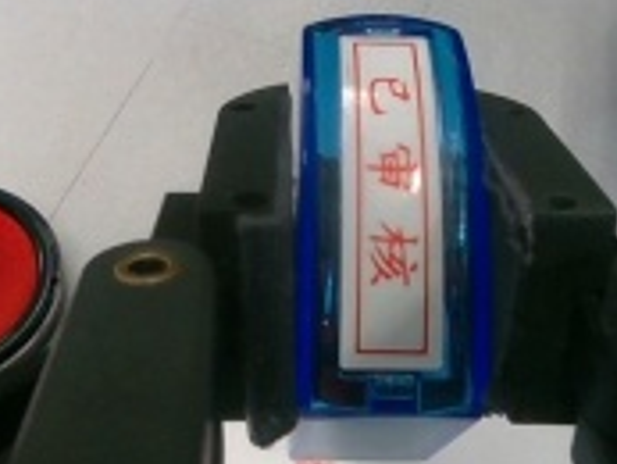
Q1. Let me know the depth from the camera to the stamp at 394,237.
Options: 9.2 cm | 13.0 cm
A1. 9.2 cm

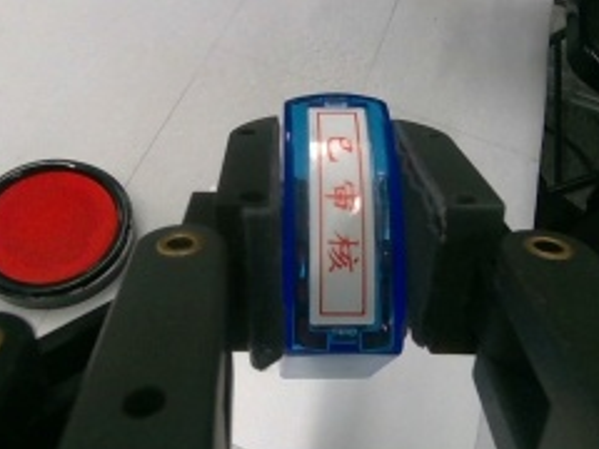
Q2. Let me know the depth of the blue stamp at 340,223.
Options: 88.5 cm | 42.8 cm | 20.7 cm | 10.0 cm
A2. 10.0 cm

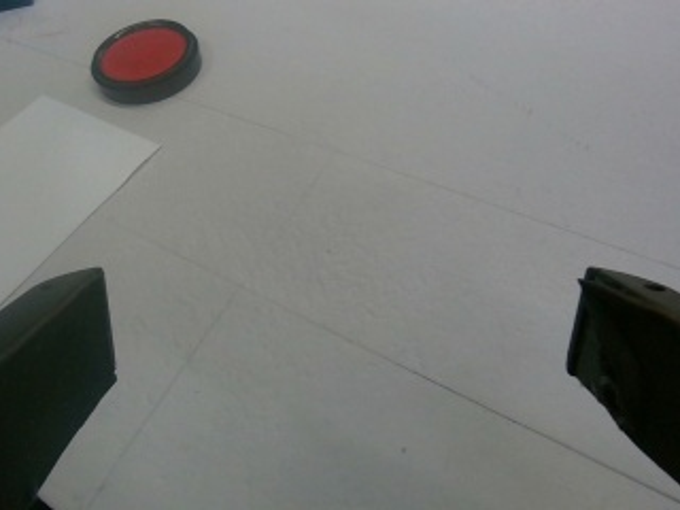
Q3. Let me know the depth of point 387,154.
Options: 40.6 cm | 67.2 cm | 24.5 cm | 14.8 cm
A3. 24.5 cm

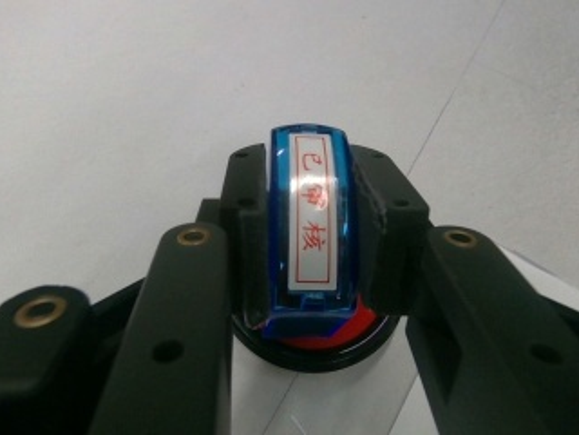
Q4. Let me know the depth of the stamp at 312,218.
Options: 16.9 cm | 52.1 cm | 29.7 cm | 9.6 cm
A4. 9.6 cm

